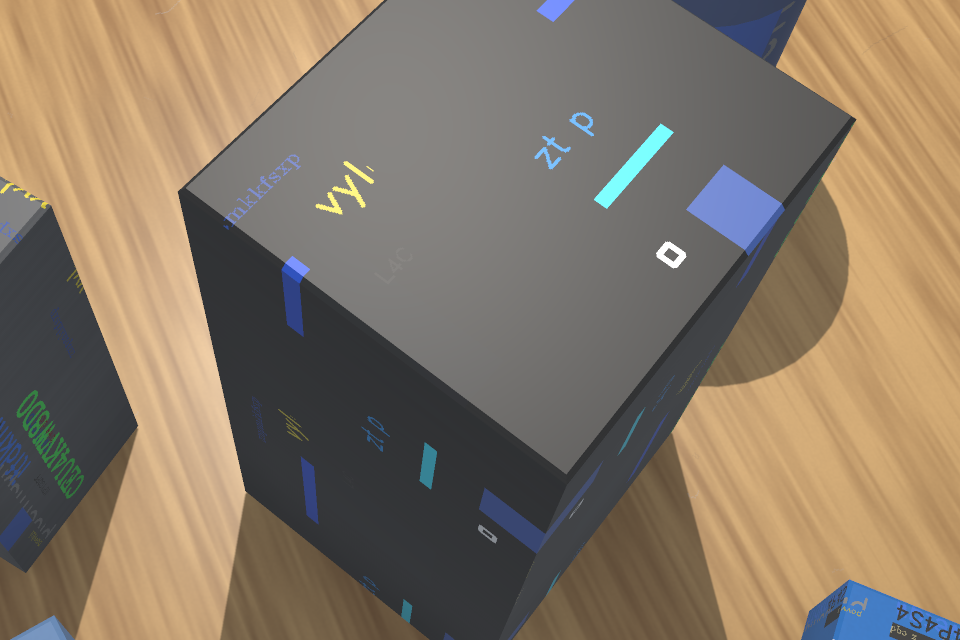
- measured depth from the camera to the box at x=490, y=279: 17.5 cm
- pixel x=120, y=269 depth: 31.0 cm
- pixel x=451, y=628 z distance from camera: 25.8 cm
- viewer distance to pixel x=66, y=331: 23.6 cm
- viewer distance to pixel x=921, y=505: 30.1 cm
